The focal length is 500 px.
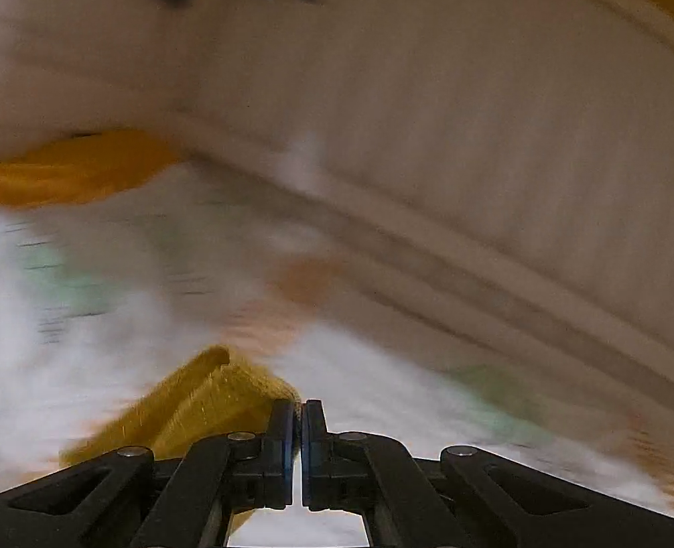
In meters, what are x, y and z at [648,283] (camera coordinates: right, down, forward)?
(0.757, 0.012, 1.036)

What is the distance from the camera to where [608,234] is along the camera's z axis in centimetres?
103.7

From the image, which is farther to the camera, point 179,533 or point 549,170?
point 549,170

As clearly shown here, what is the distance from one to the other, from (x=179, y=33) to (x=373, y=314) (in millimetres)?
743

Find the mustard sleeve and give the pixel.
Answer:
(199, 400)

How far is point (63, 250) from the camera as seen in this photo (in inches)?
20.70

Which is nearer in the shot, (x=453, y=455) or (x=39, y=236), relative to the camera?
(x=453, y=455)

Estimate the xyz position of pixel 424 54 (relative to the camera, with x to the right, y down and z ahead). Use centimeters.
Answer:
(20.1, -49.0, 102.9)

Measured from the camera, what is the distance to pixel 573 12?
0.952 m

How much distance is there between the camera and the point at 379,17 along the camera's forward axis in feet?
3.361

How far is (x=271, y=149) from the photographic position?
1.072m

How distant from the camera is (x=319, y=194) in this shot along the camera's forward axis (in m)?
1.077

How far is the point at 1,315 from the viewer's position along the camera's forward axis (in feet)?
1.231

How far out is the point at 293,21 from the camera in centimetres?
104.6

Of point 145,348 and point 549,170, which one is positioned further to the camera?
point 549,170

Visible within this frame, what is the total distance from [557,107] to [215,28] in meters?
0.814

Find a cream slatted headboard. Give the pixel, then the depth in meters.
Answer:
(506, 118), 1.030 meters

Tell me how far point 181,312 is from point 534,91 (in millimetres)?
884

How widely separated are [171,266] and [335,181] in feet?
1.601
